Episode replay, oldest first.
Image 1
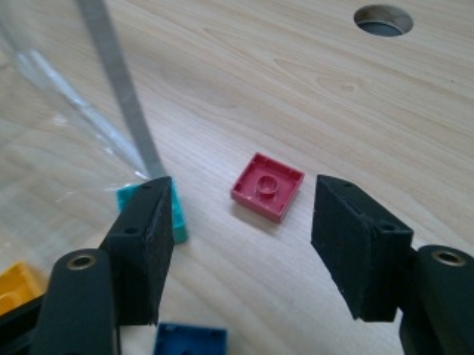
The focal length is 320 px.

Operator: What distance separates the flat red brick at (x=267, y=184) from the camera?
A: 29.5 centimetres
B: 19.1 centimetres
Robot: B
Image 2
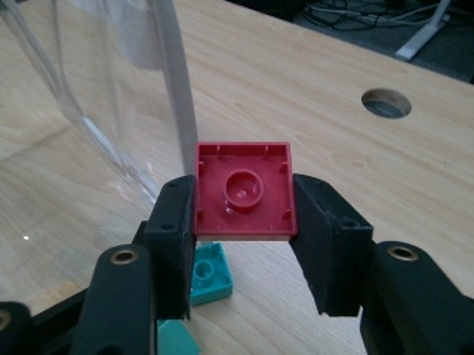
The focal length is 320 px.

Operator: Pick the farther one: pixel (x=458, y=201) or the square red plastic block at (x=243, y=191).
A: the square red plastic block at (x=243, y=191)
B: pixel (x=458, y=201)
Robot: B
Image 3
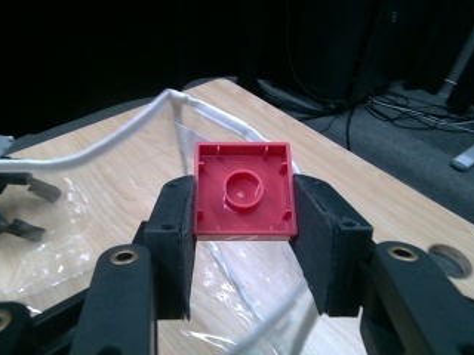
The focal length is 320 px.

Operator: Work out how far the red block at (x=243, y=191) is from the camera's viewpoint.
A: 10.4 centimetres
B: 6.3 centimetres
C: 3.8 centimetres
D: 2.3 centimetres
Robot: A
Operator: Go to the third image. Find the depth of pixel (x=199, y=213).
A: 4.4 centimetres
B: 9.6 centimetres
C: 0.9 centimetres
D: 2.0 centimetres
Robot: B
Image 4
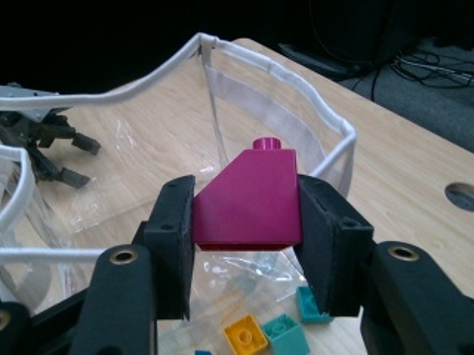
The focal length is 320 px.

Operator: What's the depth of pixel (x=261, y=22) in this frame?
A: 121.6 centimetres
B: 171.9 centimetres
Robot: B
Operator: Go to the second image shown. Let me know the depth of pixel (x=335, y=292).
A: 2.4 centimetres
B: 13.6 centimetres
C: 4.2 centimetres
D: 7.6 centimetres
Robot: D
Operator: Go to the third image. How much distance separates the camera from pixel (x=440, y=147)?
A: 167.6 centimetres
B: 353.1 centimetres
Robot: A
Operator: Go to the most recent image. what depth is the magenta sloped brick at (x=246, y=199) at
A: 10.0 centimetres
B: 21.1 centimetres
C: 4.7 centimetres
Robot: A
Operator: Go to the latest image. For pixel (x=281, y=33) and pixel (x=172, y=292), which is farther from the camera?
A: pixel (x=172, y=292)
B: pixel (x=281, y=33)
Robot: B
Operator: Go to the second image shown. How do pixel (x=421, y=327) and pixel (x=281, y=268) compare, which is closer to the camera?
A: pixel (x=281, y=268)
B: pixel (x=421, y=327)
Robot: B
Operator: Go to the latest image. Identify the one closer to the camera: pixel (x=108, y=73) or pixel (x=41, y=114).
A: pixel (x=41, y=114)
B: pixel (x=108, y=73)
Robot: A
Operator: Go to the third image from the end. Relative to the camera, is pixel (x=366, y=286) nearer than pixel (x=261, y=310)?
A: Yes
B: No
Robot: A
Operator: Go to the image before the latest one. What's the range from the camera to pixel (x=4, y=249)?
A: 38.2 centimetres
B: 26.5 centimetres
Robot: A
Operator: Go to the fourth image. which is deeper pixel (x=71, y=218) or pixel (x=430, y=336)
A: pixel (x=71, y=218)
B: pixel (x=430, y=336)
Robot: A
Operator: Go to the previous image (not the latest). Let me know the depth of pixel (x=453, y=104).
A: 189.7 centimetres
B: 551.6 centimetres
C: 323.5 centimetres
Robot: A
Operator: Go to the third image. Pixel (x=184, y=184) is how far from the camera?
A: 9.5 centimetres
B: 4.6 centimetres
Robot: A
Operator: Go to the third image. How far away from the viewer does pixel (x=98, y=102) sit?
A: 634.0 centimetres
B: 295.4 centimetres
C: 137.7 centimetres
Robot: C
